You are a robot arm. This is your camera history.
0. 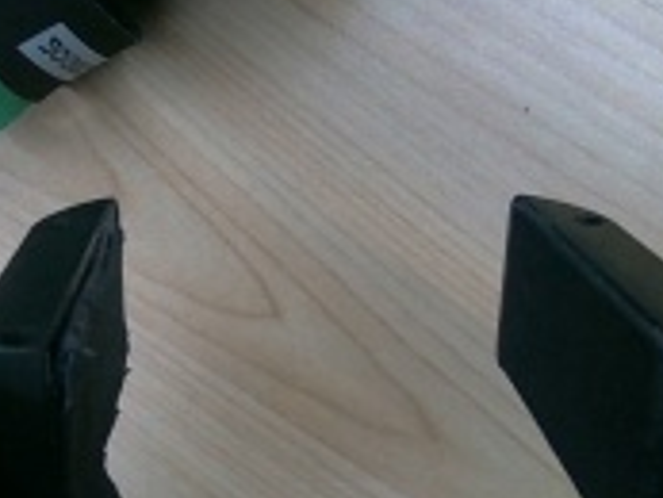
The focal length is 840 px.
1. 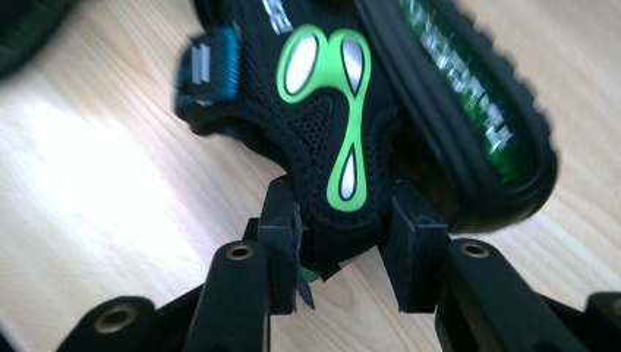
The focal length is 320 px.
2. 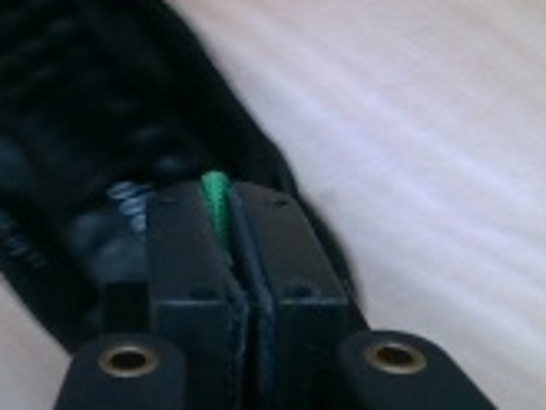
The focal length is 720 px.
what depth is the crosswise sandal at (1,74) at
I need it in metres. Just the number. 0.15
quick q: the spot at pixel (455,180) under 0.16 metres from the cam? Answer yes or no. no
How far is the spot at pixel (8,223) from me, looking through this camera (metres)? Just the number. 0.14
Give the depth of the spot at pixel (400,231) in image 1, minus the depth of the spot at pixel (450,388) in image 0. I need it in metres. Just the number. -0.09
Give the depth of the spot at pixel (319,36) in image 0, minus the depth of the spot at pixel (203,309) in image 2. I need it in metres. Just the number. 0.10
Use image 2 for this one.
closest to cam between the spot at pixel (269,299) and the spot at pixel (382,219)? spot at pixel (269,299)
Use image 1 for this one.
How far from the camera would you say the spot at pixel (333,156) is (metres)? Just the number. 0.08
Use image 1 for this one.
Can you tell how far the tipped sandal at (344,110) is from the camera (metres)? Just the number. 0.08
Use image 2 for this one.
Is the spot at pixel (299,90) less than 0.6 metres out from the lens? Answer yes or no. yes
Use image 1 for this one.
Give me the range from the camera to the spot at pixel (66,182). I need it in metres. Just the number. 0.15
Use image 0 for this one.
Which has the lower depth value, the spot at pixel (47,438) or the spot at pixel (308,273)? spot at pixel (47,438)
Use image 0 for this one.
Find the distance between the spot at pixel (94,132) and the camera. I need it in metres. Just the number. 0.17
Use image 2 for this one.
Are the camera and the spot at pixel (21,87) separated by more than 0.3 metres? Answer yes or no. no
